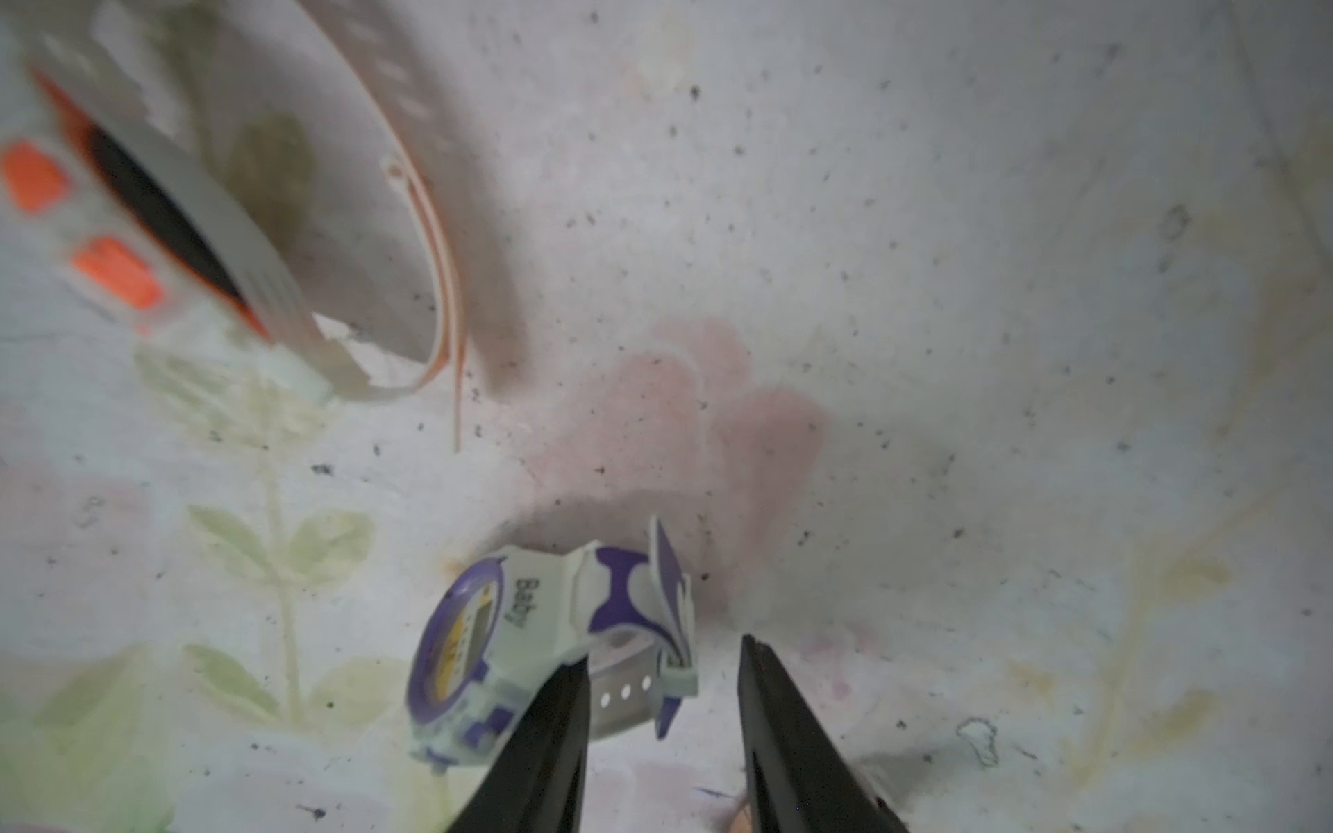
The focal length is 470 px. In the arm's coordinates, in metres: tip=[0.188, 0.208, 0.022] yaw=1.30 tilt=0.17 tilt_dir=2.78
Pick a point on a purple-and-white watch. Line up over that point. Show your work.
Purple-and-white watch: at (530, 611)
Spot straight below the gripper: (662, 674)
Gap right in the image ≈ -0.023 m
Gap up in the image ≈ 0.021 m
Image right, in the arm's axes = (cos(yaw), sin(yaw)) = (cos(1.30), sin(1.30)) = (0.267, 0.964)
Image up, in the arm's axes = (-sin(yaw), cos(yaw)) = (-0.964, 0.267)
Move = gap right × image right + gap up × image up = -0.023 × (0.267, 0.964) + 0.021 × (-0.964, 0.267) = (-0.026, -0.017) m
Target = tip + move = (0.188, 0.208) + (-0.026, -0.017) = (0.162, 0.191) m
Distance to move = √((-0.026)² + (-0.017)²) = 0.031 m
Already lined up (within 0.02 m)? 0.031 ≥ 0.02, so no
